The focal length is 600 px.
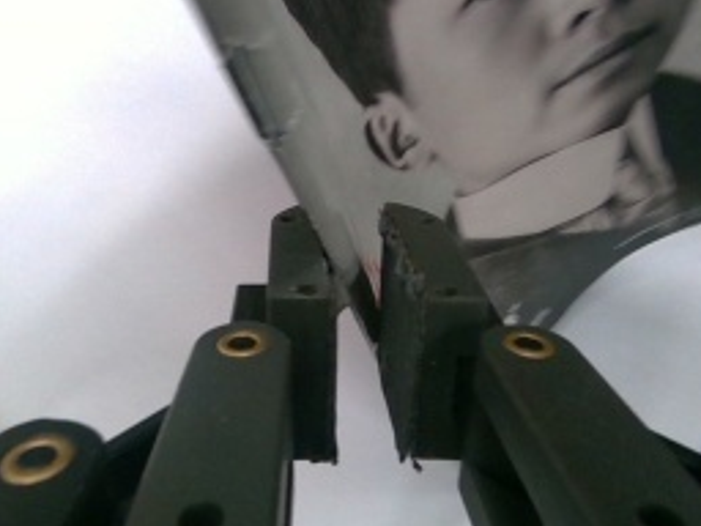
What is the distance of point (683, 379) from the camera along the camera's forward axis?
24.8 centimetres

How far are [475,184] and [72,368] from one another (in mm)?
180

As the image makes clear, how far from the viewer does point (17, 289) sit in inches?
10.01

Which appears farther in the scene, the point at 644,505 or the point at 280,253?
the point at 280,253

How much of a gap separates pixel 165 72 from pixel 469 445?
0.947 ft

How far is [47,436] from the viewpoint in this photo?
6.2cm

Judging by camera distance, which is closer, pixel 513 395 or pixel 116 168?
pixel 513 395

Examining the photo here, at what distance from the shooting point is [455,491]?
22.3 centimetres

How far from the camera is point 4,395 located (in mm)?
233

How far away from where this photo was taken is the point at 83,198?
27.7 centimetres

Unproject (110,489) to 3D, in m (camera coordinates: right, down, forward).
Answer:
(-0.026, 0.025, 0.063)

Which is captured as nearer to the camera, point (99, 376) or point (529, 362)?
point (529, 362)

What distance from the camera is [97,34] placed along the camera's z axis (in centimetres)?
32.6

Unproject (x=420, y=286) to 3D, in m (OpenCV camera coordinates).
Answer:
(0.010, 0.003, 0.088)

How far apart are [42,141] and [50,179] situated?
0.026m

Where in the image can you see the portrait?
(559,75)

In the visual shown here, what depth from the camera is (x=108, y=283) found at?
0.257 m

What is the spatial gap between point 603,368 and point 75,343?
0.220 metres
